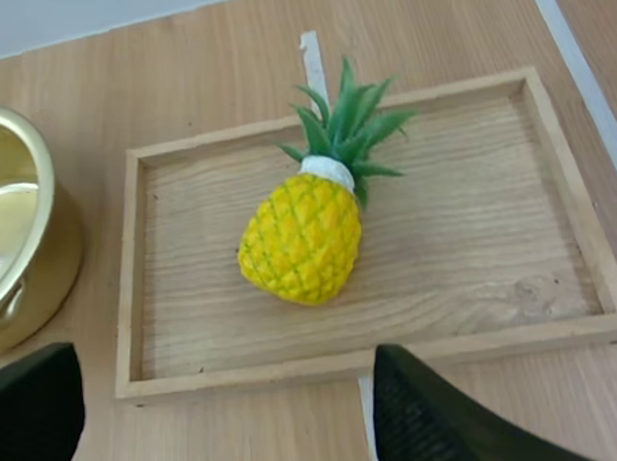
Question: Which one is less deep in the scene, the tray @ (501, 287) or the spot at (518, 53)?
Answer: tray @ (501, 287)

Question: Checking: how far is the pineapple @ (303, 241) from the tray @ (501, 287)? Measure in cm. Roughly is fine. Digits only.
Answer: 11

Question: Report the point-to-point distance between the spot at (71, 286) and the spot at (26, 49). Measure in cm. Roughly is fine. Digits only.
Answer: 24

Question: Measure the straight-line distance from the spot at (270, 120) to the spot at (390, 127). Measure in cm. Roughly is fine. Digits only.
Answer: 9

